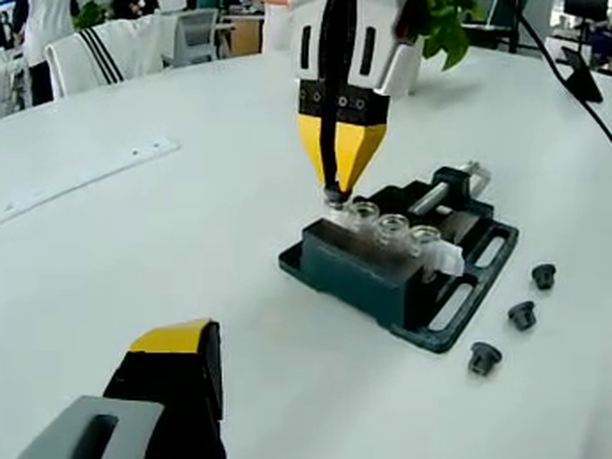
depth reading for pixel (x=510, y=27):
152 cm
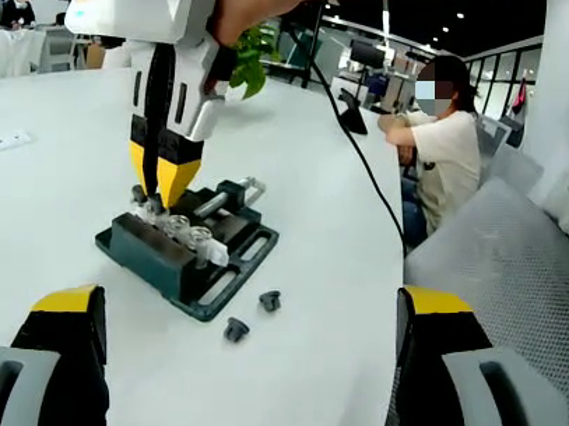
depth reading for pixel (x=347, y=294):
30 cm
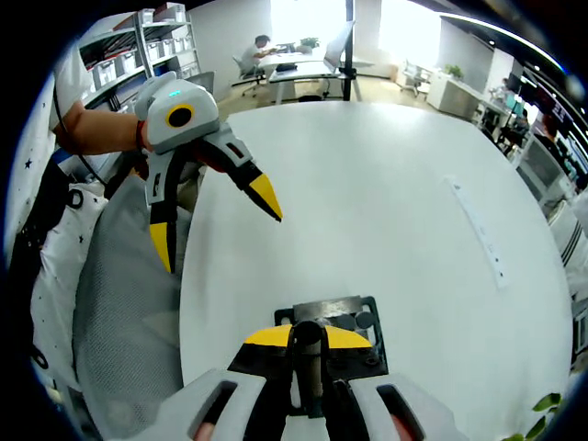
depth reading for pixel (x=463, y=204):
34 cm
